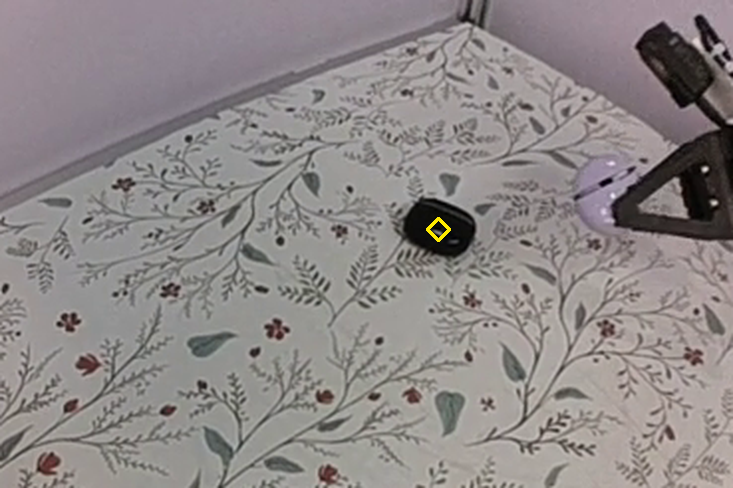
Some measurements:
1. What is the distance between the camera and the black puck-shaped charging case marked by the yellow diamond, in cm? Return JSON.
{"result_cm": 49.5}
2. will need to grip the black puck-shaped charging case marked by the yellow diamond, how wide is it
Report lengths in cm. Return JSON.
{"result_cm": 5.4}
